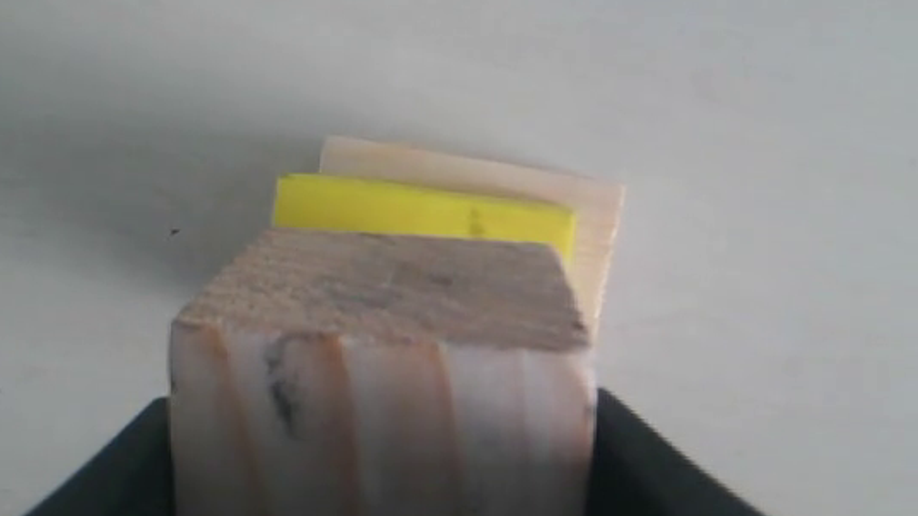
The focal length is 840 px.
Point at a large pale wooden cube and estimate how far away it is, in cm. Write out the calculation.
Location: (383, 400)
Endpoints: (173, 446), (590, 446)
Span in pixels = 590 − 173 = 417 px
True span ≈ 4.6 cm
Depth = focal length × true span / span in pixels = 840 × 4.6 / 417 = 9.3 cm
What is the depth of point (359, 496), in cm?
9.3
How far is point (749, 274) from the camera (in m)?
0.284
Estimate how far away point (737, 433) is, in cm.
28.8
